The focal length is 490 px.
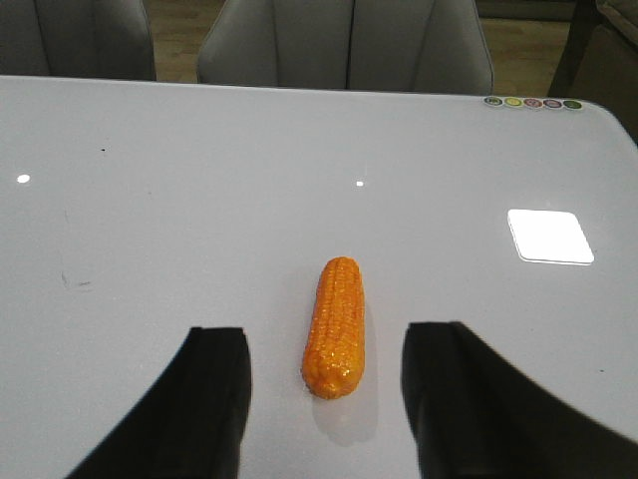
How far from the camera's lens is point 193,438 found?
0.252ft

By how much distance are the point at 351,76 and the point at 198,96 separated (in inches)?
11.24

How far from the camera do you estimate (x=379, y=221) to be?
523 millimetres

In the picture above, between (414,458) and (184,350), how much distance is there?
0.293m

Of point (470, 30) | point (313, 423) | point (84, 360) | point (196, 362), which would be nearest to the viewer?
point (196, 362)

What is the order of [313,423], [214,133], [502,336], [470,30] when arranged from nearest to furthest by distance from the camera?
1. [313,423]
2. [502,336]
3. [214,133]
4. [470,30]

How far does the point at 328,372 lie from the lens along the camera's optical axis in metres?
0.344

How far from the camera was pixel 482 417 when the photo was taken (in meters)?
0.083

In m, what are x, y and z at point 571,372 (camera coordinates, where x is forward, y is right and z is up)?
(0.394, 0.204, -0.115)

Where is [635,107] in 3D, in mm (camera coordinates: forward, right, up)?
(1213, 783, 295)

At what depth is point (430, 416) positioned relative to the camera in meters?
0.087

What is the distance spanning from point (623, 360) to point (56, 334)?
0.464 metres

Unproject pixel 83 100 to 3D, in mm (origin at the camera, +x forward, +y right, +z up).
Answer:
(698, -328, 180)

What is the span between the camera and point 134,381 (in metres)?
0.378

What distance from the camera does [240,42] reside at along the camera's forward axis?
79.5cm

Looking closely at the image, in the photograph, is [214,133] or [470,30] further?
[470,30]

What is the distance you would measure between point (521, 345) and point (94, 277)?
0.381m

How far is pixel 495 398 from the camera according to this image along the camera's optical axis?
83 millimetres

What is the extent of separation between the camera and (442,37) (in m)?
0.795

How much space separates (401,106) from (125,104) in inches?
15.34

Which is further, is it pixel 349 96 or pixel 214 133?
pixel 349 96

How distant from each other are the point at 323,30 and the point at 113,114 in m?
0.370

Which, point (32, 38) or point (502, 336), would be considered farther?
point (32, 38)
